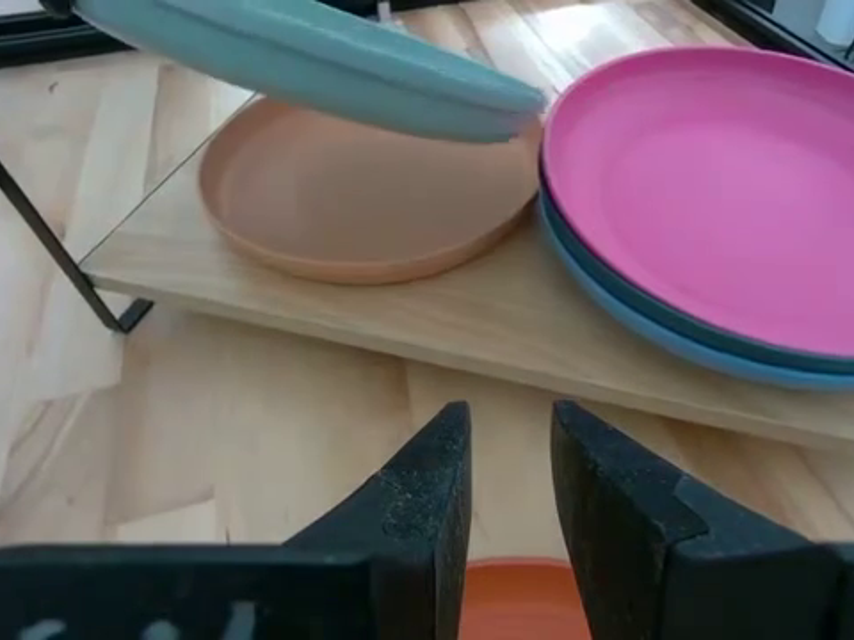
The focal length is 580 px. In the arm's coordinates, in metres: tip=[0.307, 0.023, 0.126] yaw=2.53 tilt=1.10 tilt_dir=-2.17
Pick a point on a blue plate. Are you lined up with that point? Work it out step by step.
Blue plate: pixel (748, 370)
Where the gripper would land if it went straight down: (504, 639)
Error right in the image ≈ 0.088 m
Error up in the image ≈ 0.066 m
Image right, in the arm's axes = (cos(yaw), sin(yaw)) = (cos(2.53), sin(2.53)) = (-0.819, 0.574)
Image up, in the arm's axes = (-sin(yaw), cos(yaw)) = (-0.574, -0.819)
Move = error right × image right + error up × image up = 0.088 × (-0.819, 0.574) + 0.066 × (-0.574, -0.819) = (-0.110, -0.004) m
Goal = tip + move = (0.307, 0.023) + (-0.110, -0.004) = (0.197, 0.019) m
Distance to move = √((-0.110)² + (-0.004)²) = 0.110 m
Lined up (within 0.02 m)? 0.110 ≥ 0.02, so no
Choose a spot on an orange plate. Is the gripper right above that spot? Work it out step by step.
Orange plate: pixel (520, 596)
Where the gripper would land if it went straight down: (504, 639)
Error right in the image ≈ 0.007 m
Error up in the image ≈ 0.015 m
Image right, in the arm's axes = (cos(yaw), sin(yaw)) = (cos(2.53), sin(2.53)) = (-0.819, 0.574)
Image up, in the arm's axes = (-sin(yaw), cos(yaw)) = (-0.574, -0.819)
Move = error right × image right + error up × image up = 0.007 × (-0.819, 0.574) + 0.015 × (-0.574, -0.819) = (-0.014, -0.008) m
Goal = tip + move = (0.307, 0.023) + (-0.014, -0.008) = (0.293, 0.015) m
Distance to move = √((-0.014)² + (-0.008)²) = 0.016 m
Lined up (within 0.02 m)? 0.016 < 0.02, so yes
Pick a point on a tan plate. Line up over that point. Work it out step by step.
Tan plate: pixel (365, 205)
Where the gripper would land if it went straight down: (504, 639)
Error right in the image ≈ -0.066 m
Error up in the image ≈ 0.200 m
Image right, in the arm's axes = (cos(yaw), sin(yaw)) = (cos(2.53), sin(2.53)) = (-0.819, 0.574)
Image up, in the arm's axes = (-sin(yaw), cos(yaw)) = (-0.574, -0.819)
Move = error right × image right + error up × image up = -0.066 × (-0.819, 0.574) + 0.200 × (-0.574, -0.819) = (-0.061, -0.202) m
Goal = tip + move = (0.307, 0.023) + (-0.061, -0.202) = (0.246, -0.179) m
Distance to move = √((-0.061)² + (-0.202)²) = 0.211 m
Lined up before the move (within 0.02 m)? 0.211 ≥ 0.02, so no
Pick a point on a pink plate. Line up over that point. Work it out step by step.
Pink plate: pixel (764, 187)
Where the gripper would land if it went straight down: (504, 639)
Error right in the image ≈ 0.130 m
Error up in the image ≈ 0.170 m
Image right, in the arm's axes = (cos(yaw), sin(yaw)) = (cos(2.53), sin(2.53)) = (-0.819, 0.574)
Image up, in the arm's axes = (-sin(yaw), cos(yaw)) = (-0.574, -0.819)
Move = error right × image right + error up × image up = 0.130 × (-0.819, 0.574) + 0.170 × (-0.574, -0.819) = (-0.204, -0.065) m
Goal = tip + move = (0.307, 0.023) + (-0.204, -0.065) = (0.103, -0.042) m
Distance to move = √((-0.204)² + (-0.065)²) = 0.214 m
Lined up before the move (within 0.02 m)? 0.214 ≥ 0.02, so no
